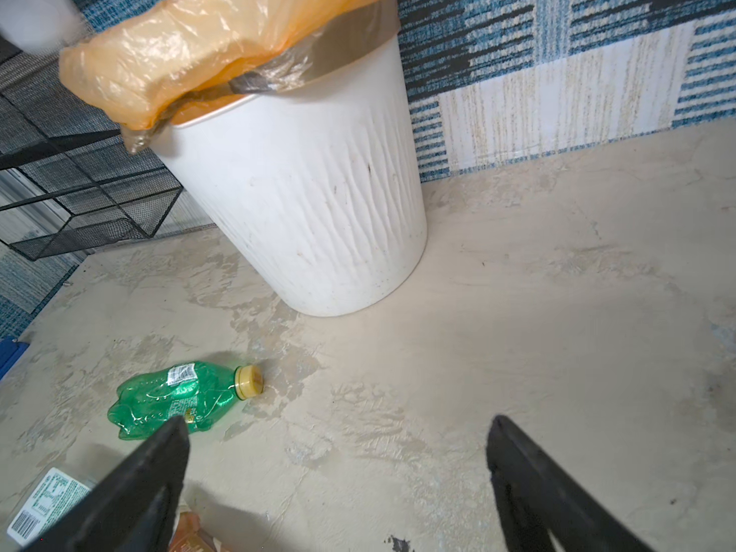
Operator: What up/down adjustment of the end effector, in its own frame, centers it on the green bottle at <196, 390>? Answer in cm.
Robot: Down by 19.5 centimeters
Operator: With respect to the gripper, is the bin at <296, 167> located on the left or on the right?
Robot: Left
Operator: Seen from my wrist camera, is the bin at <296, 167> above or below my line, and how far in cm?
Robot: Up by 2.3 centimeters
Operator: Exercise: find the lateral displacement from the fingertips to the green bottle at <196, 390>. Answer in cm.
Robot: Left by 14.5 centimeters
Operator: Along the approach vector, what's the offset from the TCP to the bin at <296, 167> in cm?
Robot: 19.2 centimeters
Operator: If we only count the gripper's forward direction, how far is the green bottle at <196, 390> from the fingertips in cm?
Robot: 19.1 centimeters
